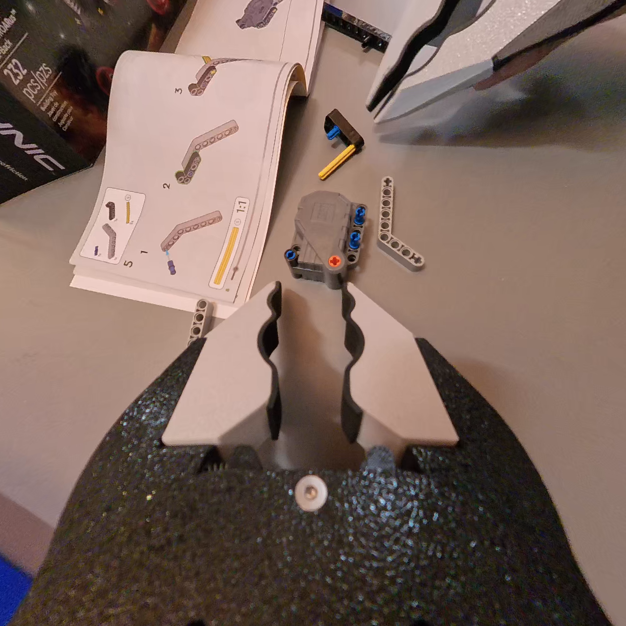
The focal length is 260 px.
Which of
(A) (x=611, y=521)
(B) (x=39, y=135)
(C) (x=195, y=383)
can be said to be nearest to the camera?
(C) (x=195, y=383)

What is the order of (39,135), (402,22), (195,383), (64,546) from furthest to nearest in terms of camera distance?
(39,135), (402,22), (195,383), (64,546)

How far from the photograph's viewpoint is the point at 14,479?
146 mm

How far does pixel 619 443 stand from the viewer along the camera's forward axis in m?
0.122

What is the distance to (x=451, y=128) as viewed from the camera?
18.2cm

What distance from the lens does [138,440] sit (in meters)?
0.063

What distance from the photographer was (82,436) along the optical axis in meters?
0.149

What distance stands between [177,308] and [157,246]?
0.048 meters

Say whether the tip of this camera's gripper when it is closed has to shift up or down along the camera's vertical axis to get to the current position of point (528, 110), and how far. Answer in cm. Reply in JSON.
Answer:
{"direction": "up", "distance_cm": 12.4}

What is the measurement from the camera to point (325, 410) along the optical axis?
14.0cm

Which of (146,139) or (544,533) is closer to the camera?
(544,533)

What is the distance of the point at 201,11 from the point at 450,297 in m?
0.340

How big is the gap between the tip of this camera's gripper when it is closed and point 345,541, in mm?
121

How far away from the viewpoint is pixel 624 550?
0.112 meters

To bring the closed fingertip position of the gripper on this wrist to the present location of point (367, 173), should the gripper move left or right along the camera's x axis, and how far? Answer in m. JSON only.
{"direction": "right", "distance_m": 0.037}

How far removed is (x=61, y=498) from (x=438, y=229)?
0.261 m

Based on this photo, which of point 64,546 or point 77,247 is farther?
point 77,247

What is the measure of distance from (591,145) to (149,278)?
0.973 feet

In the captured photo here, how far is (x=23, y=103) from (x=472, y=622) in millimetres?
292

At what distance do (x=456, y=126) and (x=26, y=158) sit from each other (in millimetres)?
303

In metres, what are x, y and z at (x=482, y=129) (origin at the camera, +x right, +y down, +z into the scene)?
(0.116, -0.125, 0.179)

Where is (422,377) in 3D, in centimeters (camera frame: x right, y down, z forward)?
(3.3, 2.0, 8.0)

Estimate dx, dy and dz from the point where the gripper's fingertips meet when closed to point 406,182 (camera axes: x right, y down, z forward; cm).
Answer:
(6.2, -7.2, 2.1)

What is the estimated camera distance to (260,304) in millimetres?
113

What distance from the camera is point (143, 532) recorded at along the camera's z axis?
4.5cm

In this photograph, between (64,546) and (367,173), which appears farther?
(367,173)

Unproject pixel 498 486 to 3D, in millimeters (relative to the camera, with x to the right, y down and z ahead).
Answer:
(38, 36, 55)
